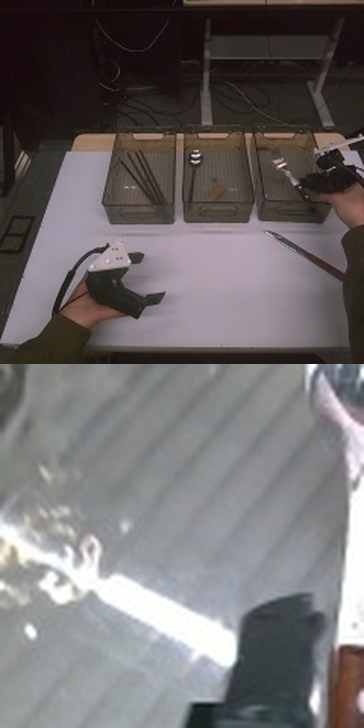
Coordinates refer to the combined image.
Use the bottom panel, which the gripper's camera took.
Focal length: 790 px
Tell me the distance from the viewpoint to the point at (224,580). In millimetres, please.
The point at (224,580) sits about 181 mm away.

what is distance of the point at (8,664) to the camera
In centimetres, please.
Roughly 17.7 cm from the viewpoint.

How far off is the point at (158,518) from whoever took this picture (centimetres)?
Its depth is about 19.0 cm.

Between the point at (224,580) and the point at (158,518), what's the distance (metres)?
approx 0.022 m

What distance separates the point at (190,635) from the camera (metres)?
The point at (190,635) sits about 0.176 m away.

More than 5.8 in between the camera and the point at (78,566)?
yes

